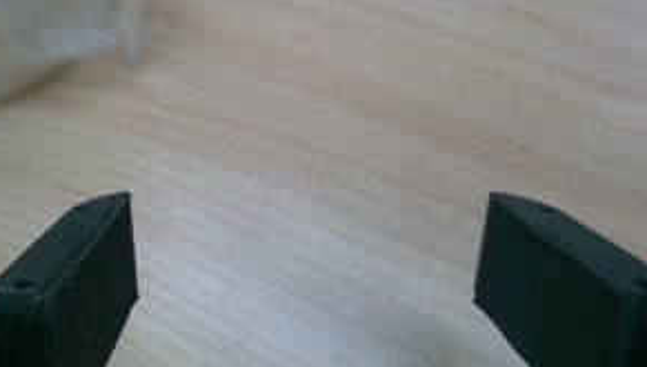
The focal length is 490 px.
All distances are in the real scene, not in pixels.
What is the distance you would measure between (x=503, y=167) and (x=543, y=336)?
0.087 metres

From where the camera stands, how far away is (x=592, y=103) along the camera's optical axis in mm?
177

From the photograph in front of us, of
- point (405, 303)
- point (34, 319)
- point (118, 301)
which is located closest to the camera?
point (34, 319)

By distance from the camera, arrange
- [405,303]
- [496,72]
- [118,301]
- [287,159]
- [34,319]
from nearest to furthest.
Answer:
[34,319]
[118,301]
[405,303]
[287,159]
[496,72]

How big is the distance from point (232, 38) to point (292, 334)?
12.6 centimetres

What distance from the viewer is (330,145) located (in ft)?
0.555

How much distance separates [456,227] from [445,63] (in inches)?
2.77

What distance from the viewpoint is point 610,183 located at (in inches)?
6.27

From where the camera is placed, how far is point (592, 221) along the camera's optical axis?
0.153 metres

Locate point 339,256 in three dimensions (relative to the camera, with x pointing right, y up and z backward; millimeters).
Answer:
(4, -22, -146)

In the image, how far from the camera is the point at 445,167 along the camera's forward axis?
0.163 m

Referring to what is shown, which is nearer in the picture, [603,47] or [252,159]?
[252,159]

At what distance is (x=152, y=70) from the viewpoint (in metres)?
0.193

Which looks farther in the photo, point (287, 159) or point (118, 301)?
point (287, 159)

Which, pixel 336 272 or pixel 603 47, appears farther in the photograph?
pixel 603 47

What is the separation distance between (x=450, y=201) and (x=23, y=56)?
0.160 meters

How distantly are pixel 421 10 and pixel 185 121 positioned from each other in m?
0.108

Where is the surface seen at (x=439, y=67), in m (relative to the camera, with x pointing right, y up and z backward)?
(0.043, 0.043, -0.188)

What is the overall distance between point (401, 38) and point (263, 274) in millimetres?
111

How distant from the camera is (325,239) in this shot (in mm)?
150

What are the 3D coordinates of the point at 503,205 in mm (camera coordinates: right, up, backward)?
(33, -4, -94)

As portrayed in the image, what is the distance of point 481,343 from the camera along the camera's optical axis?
0.436 feet

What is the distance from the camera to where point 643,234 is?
15.0cm
